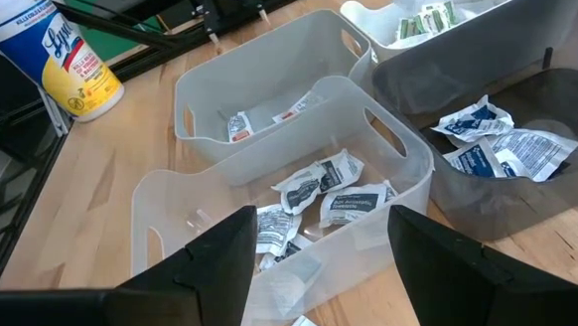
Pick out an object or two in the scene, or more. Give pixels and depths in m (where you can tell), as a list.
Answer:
- dark bin (509,183): 0.155 m
- clear bins (301,162)

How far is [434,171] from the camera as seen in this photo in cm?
18.8

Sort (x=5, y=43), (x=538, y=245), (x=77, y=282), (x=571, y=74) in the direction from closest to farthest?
(x=538, y=245), (x=571, y=74), (x=77, y=282), (x=5, y=43)

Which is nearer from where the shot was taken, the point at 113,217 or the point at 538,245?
the point at 538,245

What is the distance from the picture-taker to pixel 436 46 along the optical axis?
0.252 meters

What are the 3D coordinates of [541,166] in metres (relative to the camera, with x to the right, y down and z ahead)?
(0.167, 0.002, 0.205)

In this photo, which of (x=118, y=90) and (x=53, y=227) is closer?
(x=53, y=227)

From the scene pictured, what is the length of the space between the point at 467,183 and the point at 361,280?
98 millimetres

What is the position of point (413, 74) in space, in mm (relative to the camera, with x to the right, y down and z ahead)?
(103, -74, 263)

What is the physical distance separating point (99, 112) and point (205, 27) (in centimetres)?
25.4

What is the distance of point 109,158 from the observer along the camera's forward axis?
47.3 cm

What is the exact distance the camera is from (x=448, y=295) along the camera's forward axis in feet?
0.232

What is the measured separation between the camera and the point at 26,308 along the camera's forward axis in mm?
36

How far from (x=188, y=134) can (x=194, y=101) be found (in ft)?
0.180

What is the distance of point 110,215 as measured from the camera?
380mm

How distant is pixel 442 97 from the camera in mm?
288

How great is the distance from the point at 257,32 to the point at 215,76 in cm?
24.8

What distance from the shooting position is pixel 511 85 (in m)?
0.287
